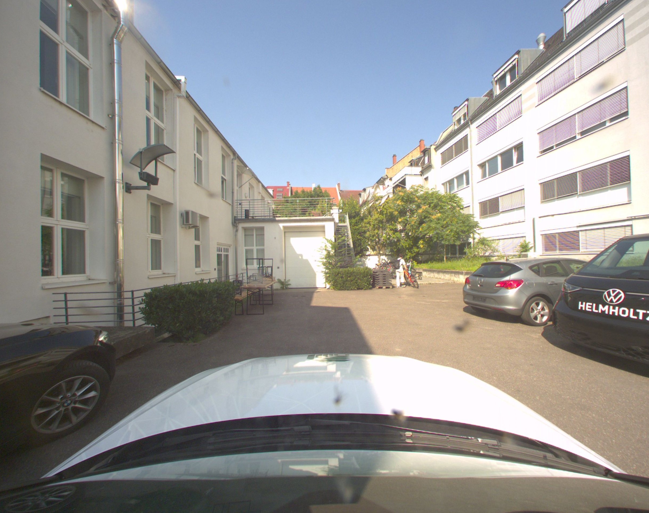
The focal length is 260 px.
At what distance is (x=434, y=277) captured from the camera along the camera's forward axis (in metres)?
17.6

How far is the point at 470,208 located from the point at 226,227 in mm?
19741

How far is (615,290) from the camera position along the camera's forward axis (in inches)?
137

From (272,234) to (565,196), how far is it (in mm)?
16530

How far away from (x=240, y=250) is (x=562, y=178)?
20.2 meters

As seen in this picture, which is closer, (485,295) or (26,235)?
(26,235)

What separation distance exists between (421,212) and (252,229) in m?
12.9

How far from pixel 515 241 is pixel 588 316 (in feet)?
55.2

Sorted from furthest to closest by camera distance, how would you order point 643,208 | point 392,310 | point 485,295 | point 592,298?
point 643,208
point 392,310
point 485,295
point 592,298

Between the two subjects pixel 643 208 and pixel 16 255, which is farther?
pixel 643 208

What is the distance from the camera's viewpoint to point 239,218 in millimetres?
15051

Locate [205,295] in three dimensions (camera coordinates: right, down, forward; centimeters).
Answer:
(-229, 74, 501)

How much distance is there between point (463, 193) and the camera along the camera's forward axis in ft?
75.0

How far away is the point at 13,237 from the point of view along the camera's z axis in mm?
4319

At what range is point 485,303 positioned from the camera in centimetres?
612

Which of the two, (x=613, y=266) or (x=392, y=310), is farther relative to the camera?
(x=392, y=310)

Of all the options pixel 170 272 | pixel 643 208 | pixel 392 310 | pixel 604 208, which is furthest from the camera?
pixel 604 208

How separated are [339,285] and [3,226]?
1068cm

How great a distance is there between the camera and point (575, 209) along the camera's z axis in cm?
1393

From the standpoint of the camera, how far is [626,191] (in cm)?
1175

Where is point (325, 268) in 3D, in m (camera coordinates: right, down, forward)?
(0.07, 0.63, 14.17)

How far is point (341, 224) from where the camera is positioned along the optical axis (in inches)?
912

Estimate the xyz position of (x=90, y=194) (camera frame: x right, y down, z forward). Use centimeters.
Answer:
(-552, -144, 612)
